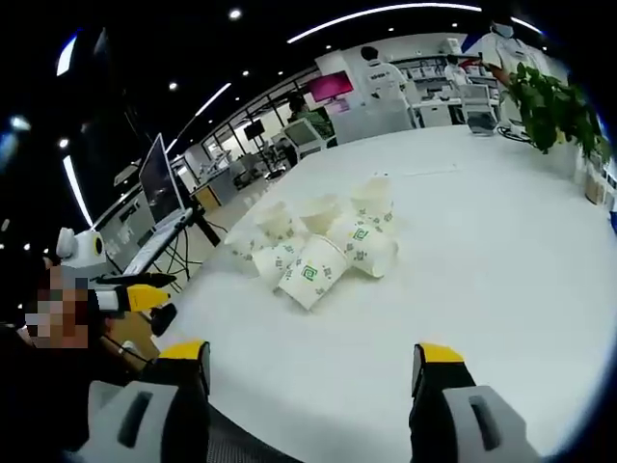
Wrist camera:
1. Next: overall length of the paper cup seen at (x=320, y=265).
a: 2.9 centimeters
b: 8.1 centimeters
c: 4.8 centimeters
b
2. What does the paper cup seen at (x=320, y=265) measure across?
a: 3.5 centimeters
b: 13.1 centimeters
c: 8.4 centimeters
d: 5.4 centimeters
d
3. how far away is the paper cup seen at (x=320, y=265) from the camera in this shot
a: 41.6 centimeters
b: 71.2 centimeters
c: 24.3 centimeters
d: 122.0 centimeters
c
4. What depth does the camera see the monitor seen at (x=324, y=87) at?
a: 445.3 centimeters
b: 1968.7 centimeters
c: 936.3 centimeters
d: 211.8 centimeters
d
